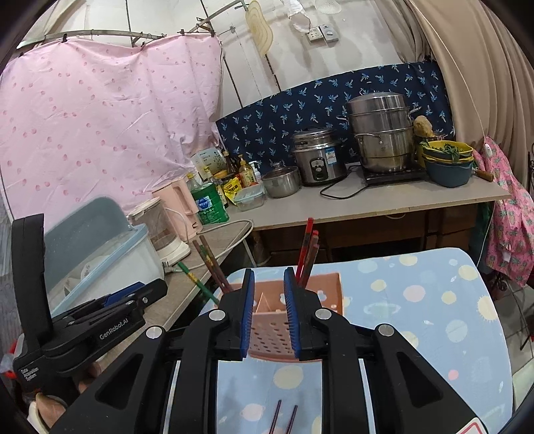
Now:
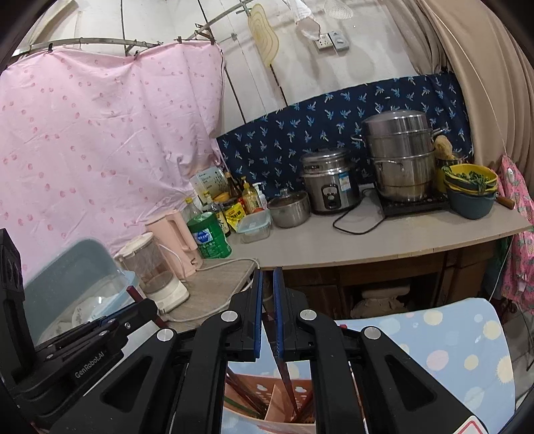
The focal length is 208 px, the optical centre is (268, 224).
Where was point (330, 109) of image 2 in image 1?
[319, 94]
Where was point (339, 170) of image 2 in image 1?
[326, 145]
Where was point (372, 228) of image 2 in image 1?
[354, 193]
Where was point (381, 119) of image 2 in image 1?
[362, 99]
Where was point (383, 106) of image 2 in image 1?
[368, 91]
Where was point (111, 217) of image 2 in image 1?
[121, 186]
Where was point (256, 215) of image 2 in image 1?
[251, 188]
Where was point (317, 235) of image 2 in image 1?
[306, 201]
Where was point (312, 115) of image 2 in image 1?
[303, 99]
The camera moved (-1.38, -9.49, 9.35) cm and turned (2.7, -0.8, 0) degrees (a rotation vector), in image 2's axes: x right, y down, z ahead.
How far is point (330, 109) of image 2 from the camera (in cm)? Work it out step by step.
In image 1: (319, 94)
Lens distortion: too large to triangulate
Depth ≈ 87.4 cm
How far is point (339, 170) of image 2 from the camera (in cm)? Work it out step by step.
In image 1: (326, 145)
Lens distortion: too large to triangulate
Depth ≈ 76.9 cm
